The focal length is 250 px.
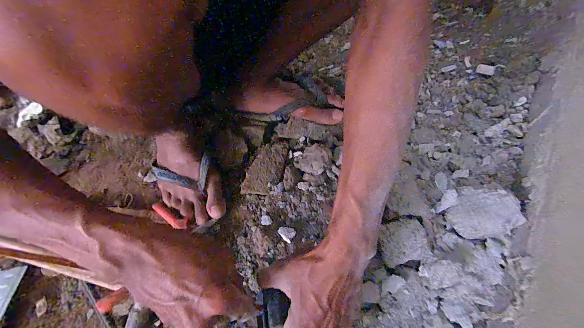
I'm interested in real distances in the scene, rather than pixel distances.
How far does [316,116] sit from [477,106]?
324mm

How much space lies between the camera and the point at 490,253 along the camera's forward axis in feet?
1.011

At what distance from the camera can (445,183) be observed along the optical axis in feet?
1.204

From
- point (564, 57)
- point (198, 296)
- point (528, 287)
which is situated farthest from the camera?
point (564, 57)

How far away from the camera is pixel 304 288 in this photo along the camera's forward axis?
23.9cm

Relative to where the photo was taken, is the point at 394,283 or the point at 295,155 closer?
the point at 394,283

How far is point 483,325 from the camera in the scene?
0.910ft

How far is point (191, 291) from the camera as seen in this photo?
204 mm

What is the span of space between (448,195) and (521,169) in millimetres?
117

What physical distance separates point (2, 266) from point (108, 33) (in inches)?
15.41

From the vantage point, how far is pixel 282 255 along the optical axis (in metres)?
0.361

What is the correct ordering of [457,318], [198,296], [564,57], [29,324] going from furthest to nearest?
[564,57] > [29,324] > [457,318] > [198,296]

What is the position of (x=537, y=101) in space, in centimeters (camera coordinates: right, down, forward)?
(42.8, -10.9, 42.8)

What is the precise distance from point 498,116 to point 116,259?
1.980ft

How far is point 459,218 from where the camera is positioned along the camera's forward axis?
322mm

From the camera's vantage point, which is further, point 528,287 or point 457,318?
point 457,318

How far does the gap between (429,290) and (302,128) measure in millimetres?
328

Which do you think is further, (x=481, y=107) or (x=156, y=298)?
(x=481, y=107)

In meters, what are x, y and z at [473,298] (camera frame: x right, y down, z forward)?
(0.214, 0.159, 0.290)

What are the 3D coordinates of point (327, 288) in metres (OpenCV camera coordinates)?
(0.034, 0.119, 0.235)

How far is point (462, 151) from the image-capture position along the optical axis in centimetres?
42.0

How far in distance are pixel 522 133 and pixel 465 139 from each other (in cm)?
8.3

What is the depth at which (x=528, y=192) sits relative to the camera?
0.324 meters
